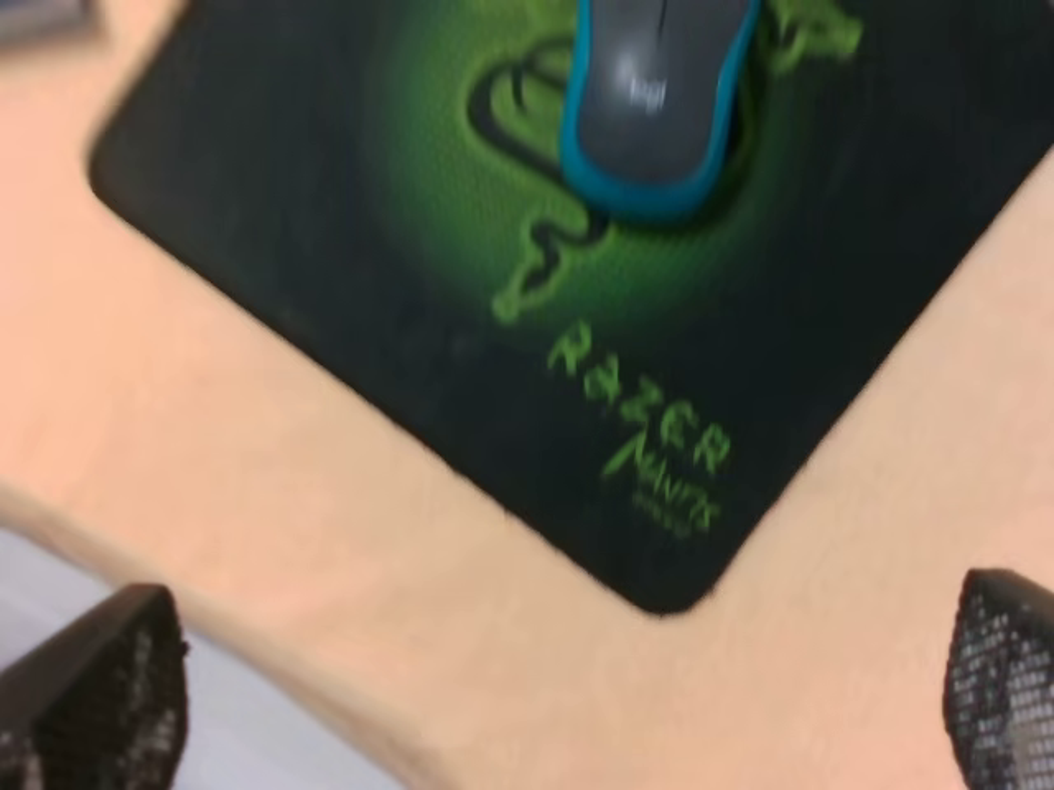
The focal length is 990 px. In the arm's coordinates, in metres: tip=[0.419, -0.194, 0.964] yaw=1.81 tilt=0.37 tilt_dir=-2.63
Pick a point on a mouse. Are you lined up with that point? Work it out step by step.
Mouse: pixel (656, 65)
Where the gripper would land: (606, 466)
Offset right in the picture ≈ 0.017 m
Offset up in the picture ≈ 0.129 m
Picture right, in the arm's axes = (cos(yaw), sin(yaw)) = (cos(1.81), sin(1.81)) = (-0.237, 0.972)
Picture up, in the arm's axes = (-sin(yaw), cos(yaw)) = (-0.972, -0.237)
Move = offset right * picture right + offset up * picture up = 0.017 * (-0.237, 0.972) + 0.129 * (-0.972, -0.237) = (-0.129, -0.014) m
New position = tip + move = (0.419, -0.194) + (-0.129, -0.014) = (0.290, -0.208) m
Length of the move = sqrt((-0.129)^2 + (-0.014)^2) = 0.130 m
Lined up (within 0.02 m)? 0.130 >= 0.02, so no
